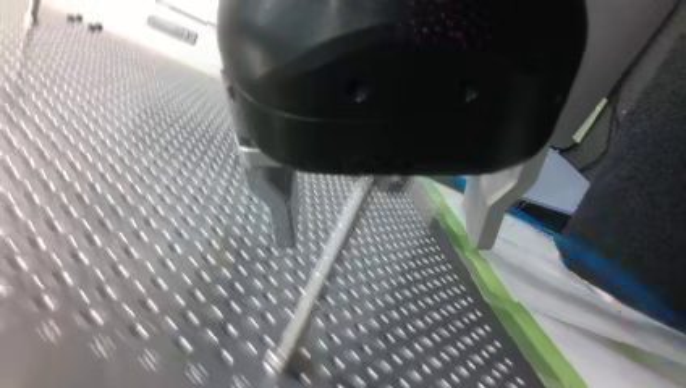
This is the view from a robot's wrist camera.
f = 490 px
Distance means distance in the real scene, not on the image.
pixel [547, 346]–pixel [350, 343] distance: 21.0 centimetres.
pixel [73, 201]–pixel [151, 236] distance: 5.0 centimetres.
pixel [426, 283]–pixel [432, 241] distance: 12.0 centimetres.
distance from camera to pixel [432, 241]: 53.1 centimetres.
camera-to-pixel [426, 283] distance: 41.7 centimetres.
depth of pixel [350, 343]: 28.7 centimetres.
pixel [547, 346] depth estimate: 41.2 centimetres.
